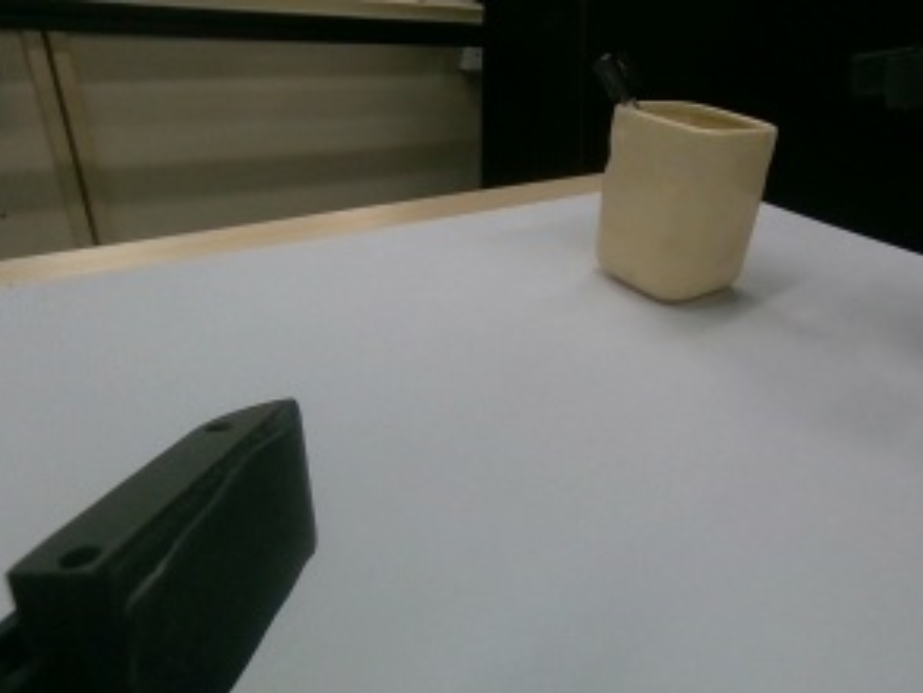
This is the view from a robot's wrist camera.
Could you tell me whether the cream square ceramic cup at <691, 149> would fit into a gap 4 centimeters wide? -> no
